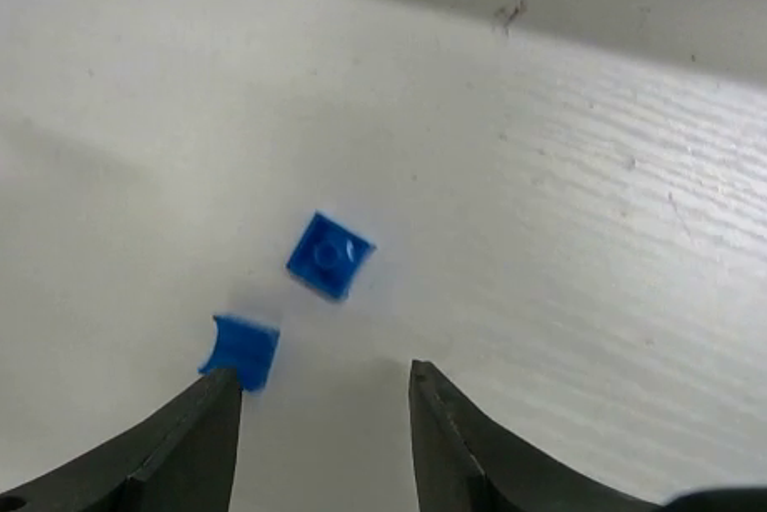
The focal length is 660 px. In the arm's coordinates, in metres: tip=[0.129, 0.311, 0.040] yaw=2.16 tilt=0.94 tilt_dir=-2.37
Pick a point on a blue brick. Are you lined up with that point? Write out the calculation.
Blue brick: at (327, 259)
Going straight down, the gripper lands at: (342, 373)
Error right in the picture ~ -0.002 m
Error up in the picture ~ 0.028 m
Picture right, in the arm's axes = (cos(yaw), sin(yaw)) = (cos(2.16), sin(2.16)) = (-0.556, 0.831)
Picture up, in the arm's axes = (-sin(yaw), cos(yaw)) = (-0.831, -0.556)
Move = error right * picture right + error up * picture up = -0.002 * (-0.556, 0.831) + 0.028 * (-0.831, -0.556) = (-0.022, -0.017) m
Goal = tip + move = (0.129, 0.311) + (-0.022, -0.017) = (0.107, 0.294) m
Length of the move = sqrt((-0.022)**2 + (-0.017)**2) = 0.028 m
Lined up (within 0.02 m)? 0.028 >= 0.02, so no
